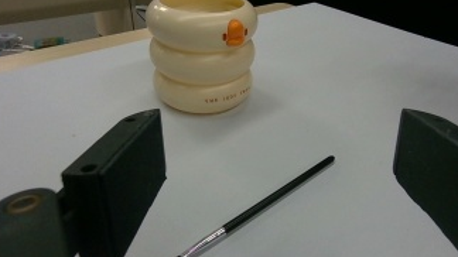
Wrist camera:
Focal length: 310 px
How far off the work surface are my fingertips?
4.2 in
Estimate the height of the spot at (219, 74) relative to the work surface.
1.8 in
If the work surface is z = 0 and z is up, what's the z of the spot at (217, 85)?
1.3 in
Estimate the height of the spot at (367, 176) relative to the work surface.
0.0 in
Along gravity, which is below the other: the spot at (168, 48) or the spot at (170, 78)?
the spot at (170, 78)
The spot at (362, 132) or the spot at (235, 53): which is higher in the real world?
the spot at (235, 53)
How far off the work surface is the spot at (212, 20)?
3.7 in
